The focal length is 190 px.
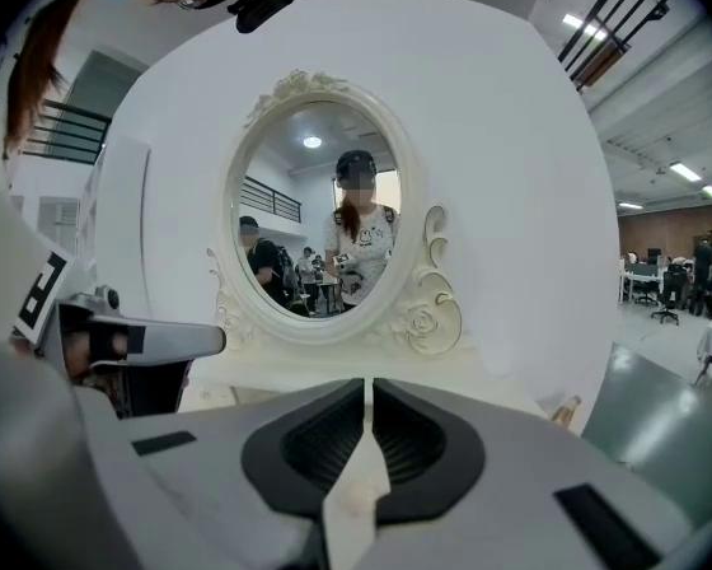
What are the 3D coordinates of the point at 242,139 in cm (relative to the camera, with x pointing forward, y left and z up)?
(40.2, 31.0, 38.9)

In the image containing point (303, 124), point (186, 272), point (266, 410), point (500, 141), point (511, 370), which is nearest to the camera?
point (266, 410)

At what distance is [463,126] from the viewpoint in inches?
12.10

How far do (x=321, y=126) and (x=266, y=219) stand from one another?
0.281 metres

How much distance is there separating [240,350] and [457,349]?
0.554 meters

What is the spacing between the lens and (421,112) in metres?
0.317

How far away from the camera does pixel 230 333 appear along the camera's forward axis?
48.5cm

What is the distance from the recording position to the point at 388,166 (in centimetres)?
36.7

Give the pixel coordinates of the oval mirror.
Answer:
(315, 206)

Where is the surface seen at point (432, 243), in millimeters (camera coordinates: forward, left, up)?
(342, -145, 78)

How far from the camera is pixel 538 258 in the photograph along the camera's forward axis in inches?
12.40

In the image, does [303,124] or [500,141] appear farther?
[303,124]

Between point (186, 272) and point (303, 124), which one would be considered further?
point (186, 272)

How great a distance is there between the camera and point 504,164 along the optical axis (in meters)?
0.304

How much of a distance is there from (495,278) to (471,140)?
297 mm

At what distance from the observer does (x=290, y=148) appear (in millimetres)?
434

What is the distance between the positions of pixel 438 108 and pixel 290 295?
1.851ft

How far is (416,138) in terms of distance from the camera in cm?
32.7
